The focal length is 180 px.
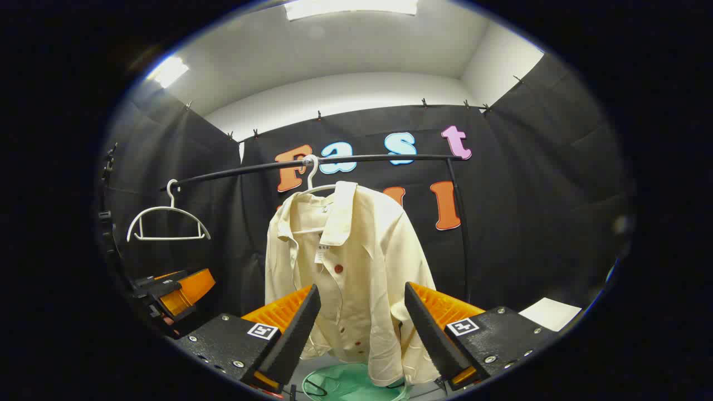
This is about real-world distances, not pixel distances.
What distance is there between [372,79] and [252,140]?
164.9 centimetres

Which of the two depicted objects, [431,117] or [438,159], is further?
[431,117]

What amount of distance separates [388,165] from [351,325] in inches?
36.96

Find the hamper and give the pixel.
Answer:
(345, 385)

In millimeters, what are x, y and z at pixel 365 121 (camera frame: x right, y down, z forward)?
(55, -649, 1102)

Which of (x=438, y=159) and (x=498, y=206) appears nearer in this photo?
(x=438, y=159)

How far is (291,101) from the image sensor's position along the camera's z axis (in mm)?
1543

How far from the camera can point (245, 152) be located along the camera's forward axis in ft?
3.65

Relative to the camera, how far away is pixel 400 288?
256mm

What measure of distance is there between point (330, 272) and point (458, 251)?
0.89 metres

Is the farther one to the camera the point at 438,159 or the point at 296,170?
the point at 296,170

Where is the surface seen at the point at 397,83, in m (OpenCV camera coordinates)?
(0.485, -1.660, 1.625)

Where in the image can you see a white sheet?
(548, 313)

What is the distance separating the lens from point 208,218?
77.2 cm

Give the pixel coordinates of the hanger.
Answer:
[167, 223]

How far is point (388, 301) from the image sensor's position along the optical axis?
0.25 m

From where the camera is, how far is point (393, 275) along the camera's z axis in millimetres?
261

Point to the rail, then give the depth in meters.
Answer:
(334, 160), 0.435 meters

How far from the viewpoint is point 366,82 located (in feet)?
5.48

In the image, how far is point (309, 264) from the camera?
413 mm

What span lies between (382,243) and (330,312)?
276 millimetres
